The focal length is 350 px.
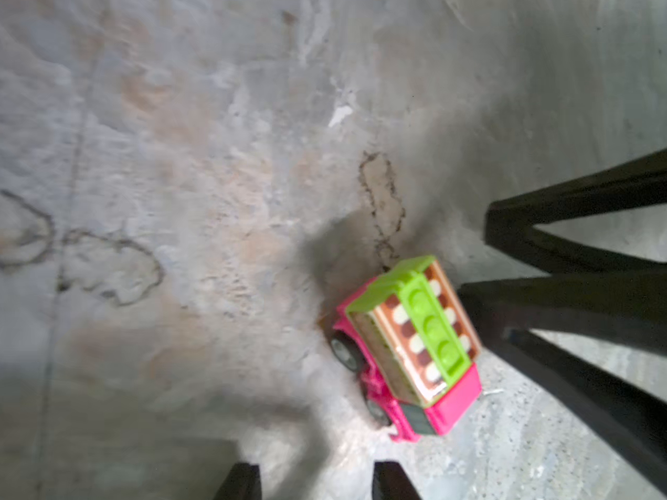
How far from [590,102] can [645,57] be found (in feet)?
0.239

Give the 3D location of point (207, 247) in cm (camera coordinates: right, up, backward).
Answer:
(-3.6, 0.0, -9.9)

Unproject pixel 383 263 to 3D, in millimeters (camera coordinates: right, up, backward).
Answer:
(17, -5, -125)

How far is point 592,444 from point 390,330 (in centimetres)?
15.0

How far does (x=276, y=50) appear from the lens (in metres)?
0.118

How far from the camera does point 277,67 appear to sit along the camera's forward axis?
117 millimetres

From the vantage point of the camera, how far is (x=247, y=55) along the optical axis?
0.371 feet

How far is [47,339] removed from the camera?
7.9cm

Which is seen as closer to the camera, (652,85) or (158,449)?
(158,449)

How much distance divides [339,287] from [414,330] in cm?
3.3

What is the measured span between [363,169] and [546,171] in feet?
0.333

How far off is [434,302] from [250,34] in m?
0.095

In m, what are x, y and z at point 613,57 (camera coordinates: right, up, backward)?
(0.156, 0.100, -0.216)

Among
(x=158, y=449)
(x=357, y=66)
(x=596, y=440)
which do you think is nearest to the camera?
(x=158, y=449)

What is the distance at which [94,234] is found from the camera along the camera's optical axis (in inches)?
3.42

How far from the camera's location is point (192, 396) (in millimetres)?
91

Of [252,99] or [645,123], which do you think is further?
[645,123]

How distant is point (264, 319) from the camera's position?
103mm

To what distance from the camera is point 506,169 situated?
162mm

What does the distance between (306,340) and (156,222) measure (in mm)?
54

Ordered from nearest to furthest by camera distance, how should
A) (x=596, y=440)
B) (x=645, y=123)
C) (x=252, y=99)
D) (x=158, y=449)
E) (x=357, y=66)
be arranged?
(x=158, y=449) < (x=252, y=99) < (x=357, y=66) < (x=596, y=440) < (x=645, y=123)

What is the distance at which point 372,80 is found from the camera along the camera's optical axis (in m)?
0.134

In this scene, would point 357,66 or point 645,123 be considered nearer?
point 357,66
